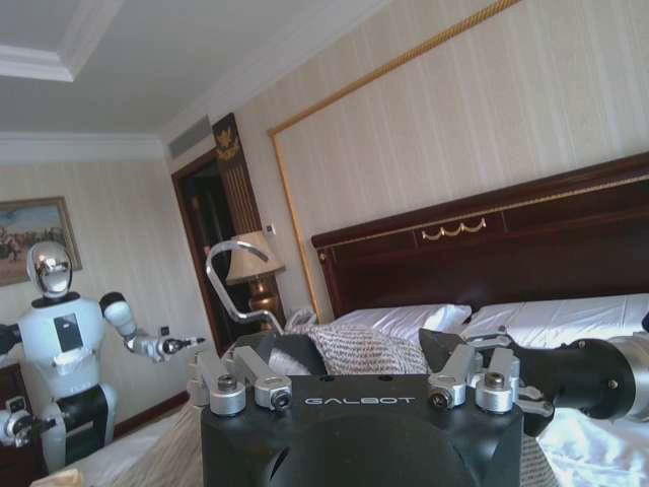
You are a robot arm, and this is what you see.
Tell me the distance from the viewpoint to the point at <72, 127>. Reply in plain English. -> Roughly 10.5 ft from the viewpoint.
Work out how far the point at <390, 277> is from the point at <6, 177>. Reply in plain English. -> About 9.7 ft.
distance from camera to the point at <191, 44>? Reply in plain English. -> Maybe 8.0 ft.
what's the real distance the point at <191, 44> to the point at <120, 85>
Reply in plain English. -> About 2.2 ft, straight-line.
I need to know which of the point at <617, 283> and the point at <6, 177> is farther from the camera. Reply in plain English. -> The point at <6, 177> is more distant.
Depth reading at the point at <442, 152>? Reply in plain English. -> Somewhere near 6.7 ft.
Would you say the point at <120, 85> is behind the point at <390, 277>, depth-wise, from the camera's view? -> Yes
